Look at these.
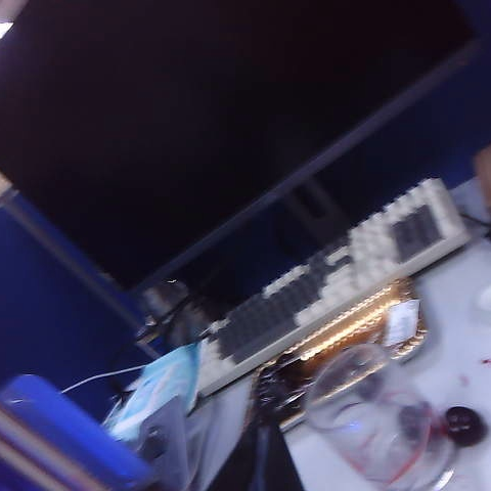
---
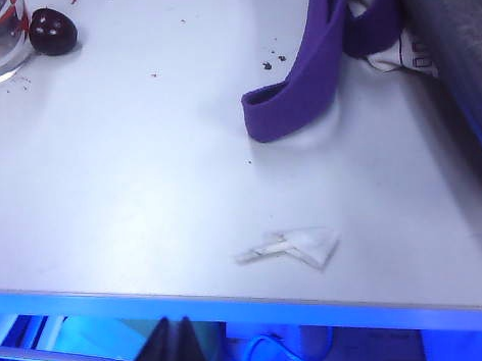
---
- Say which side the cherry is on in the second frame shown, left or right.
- left
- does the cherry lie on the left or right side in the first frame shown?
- right
